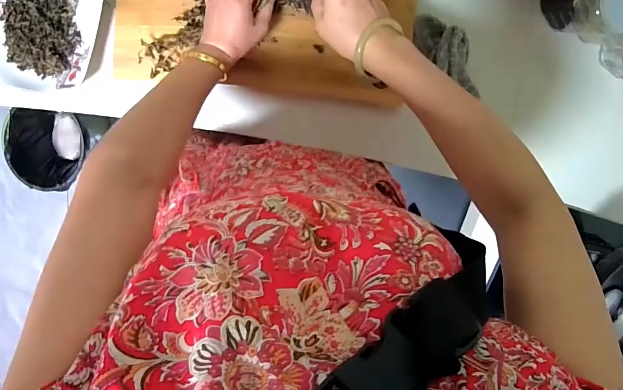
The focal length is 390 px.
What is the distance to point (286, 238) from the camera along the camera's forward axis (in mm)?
198

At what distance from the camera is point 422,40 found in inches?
20.18

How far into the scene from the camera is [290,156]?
1.380 feet

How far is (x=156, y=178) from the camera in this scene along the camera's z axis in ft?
0.99

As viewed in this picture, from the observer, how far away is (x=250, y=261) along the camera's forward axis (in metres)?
0.18

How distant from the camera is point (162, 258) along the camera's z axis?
0.18m

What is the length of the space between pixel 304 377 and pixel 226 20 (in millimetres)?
378

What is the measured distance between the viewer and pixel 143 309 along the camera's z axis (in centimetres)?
16.0

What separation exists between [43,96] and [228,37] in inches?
11.19

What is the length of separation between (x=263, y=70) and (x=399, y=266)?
15.00 inches

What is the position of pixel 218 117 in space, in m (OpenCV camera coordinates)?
(-0.124, -0.106, 0.517)

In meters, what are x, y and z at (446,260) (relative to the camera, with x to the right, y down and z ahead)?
(0.076, 0.035, 0.209)

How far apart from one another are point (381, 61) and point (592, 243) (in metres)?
0.81

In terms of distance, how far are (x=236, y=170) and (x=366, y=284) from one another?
0.858ft

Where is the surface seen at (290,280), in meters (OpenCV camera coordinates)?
(-0.010, 0.040, 0.183)

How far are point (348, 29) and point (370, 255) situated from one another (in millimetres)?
237

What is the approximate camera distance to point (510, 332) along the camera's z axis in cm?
18.7

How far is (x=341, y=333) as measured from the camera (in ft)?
0.54
